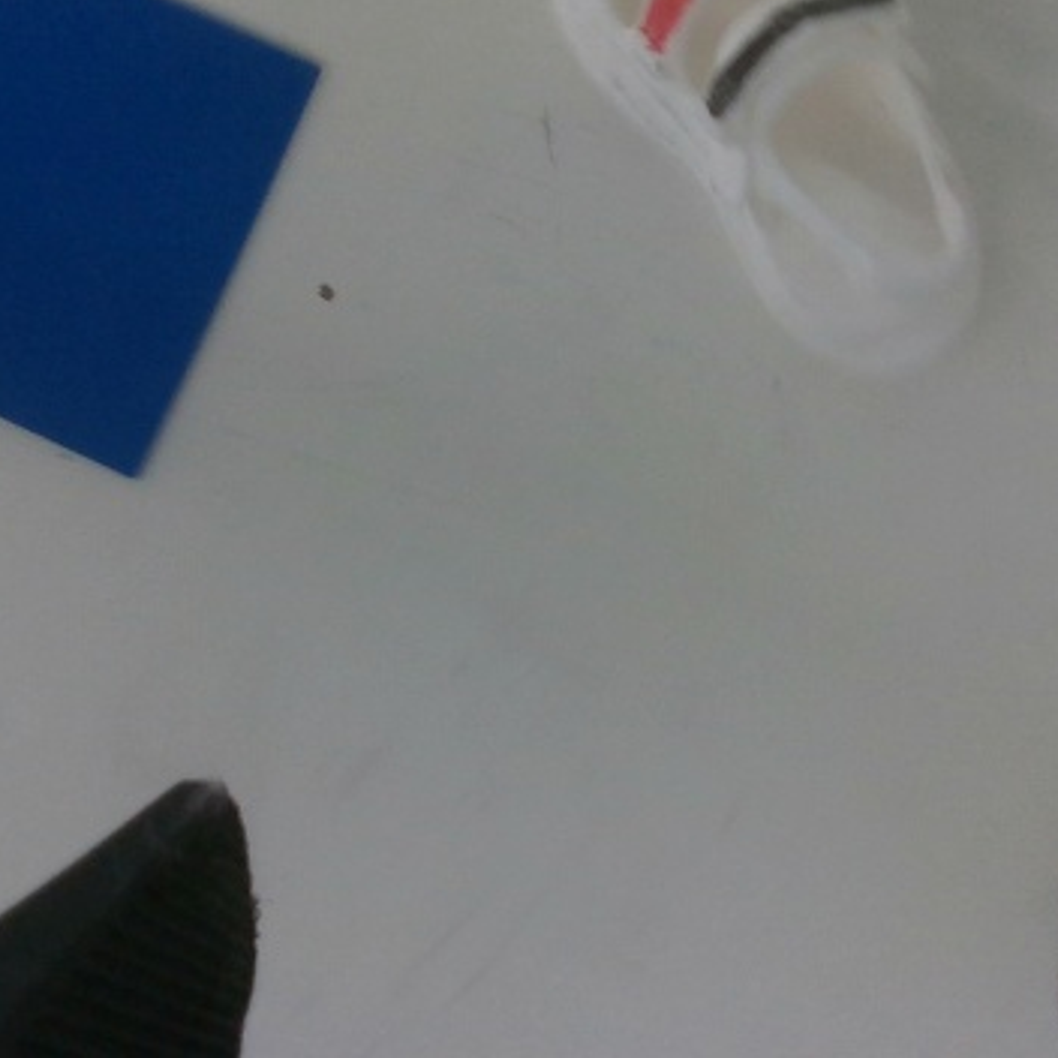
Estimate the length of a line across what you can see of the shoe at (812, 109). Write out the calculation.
Real size ≈ 5.4 cm
Edge pixels: (704, 193), (907, 37)
Size in pixels = √((907 − 704)² + (193 − 37)²) = 256 px
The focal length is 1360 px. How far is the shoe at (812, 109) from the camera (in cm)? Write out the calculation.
Distance from the camera = focal length × real size ÷ size in pixels = 1360 × 5.4 ÷ 256 = 28.7 cm
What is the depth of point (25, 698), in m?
0.320
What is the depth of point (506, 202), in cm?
30.9
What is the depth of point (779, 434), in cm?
31.2
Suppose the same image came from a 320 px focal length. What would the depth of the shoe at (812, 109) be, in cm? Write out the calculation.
Distance from the camera = focal length × real size ÷ size in pixels = 320 × 5.4 ÷ 256 = 6.8 cm
